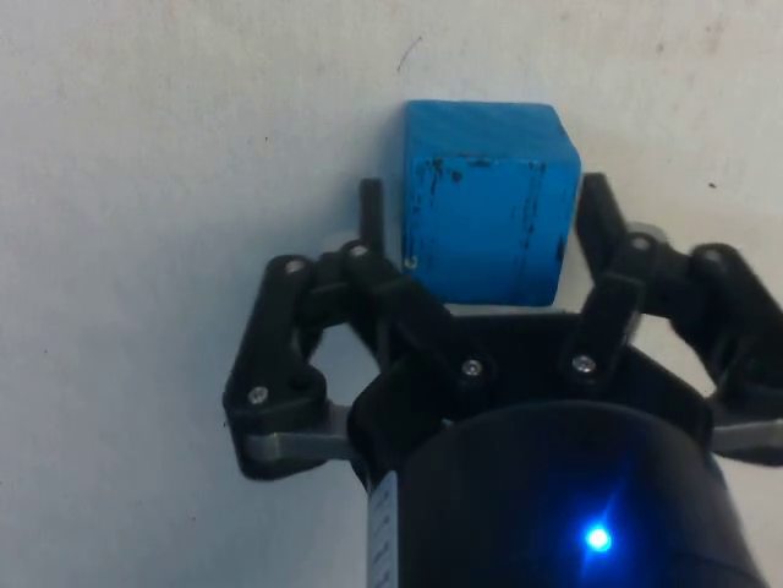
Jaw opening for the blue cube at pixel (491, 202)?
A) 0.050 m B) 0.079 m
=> A
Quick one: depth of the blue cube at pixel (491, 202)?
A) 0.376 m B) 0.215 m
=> B
